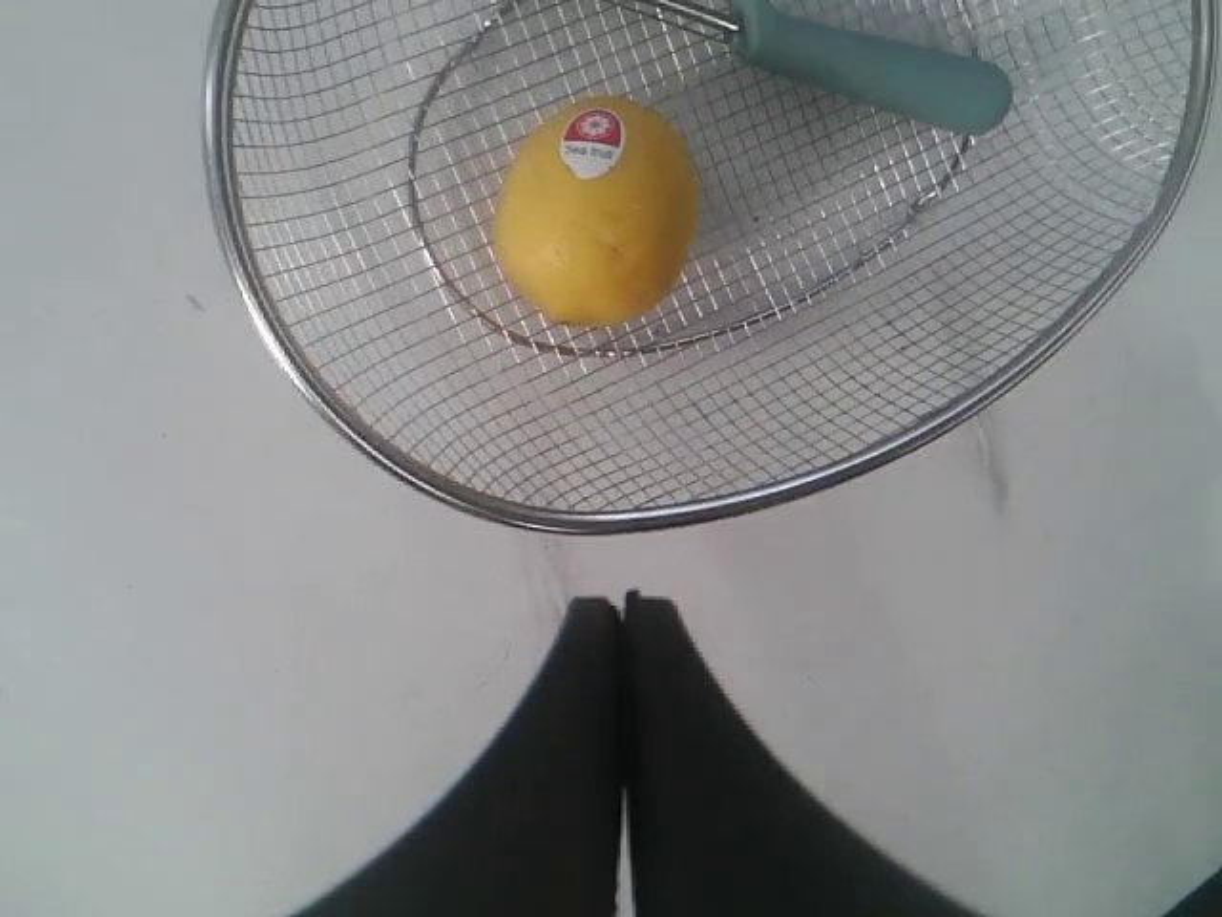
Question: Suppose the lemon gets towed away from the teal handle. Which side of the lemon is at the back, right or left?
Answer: Right.

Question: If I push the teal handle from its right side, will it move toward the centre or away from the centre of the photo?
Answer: Toward the centre.

